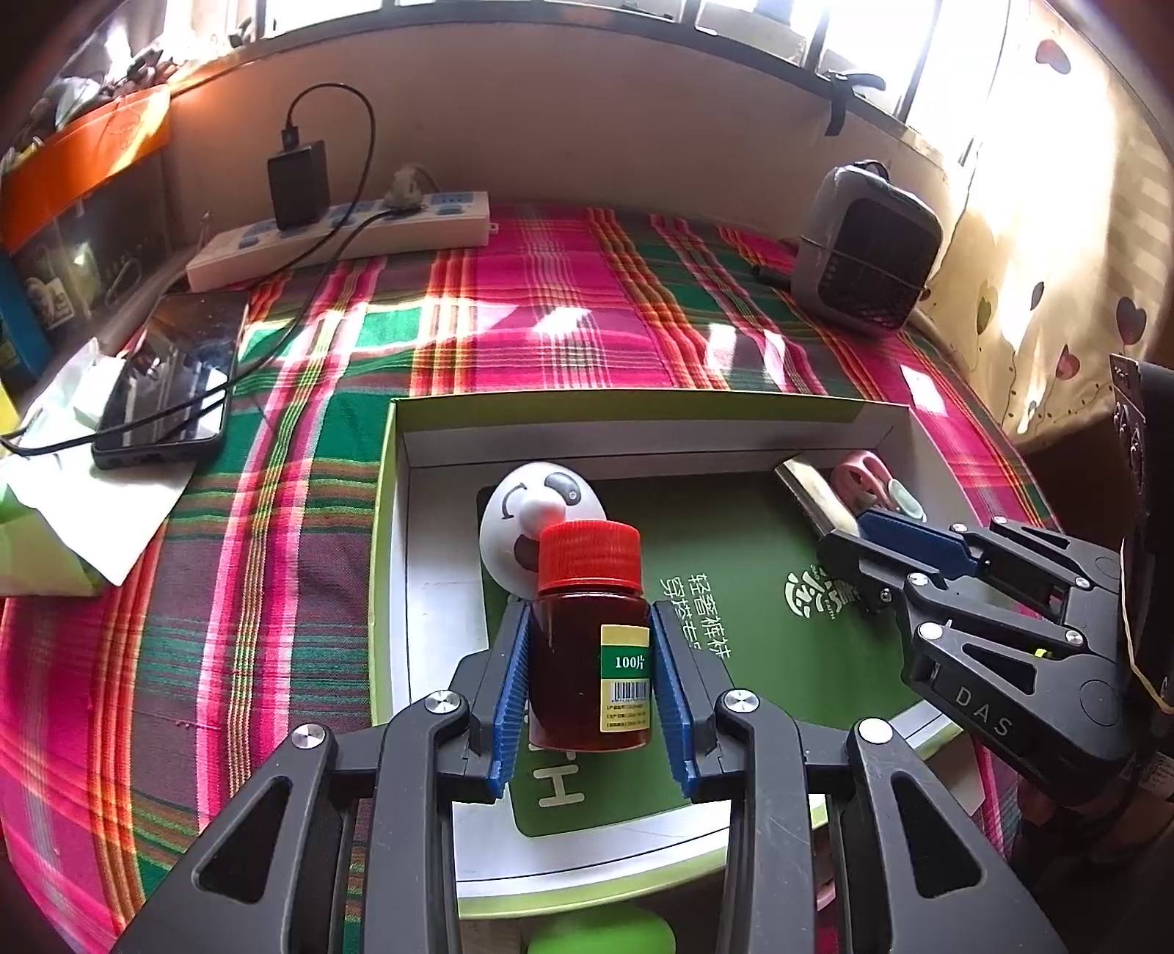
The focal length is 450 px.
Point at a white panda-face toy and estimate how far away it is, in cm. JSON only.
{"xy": [515, 521], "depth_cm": 13.1}
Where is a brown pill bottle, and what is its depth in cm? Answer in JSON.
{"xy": [587, 646], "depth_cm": 9.8}
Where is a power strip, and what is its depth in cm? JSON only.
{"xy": [345, 233], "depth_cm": 25.1}
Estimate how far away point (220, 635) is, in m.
0.11
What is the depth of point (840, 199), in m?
0.23
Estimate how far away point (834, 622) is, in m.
0.15
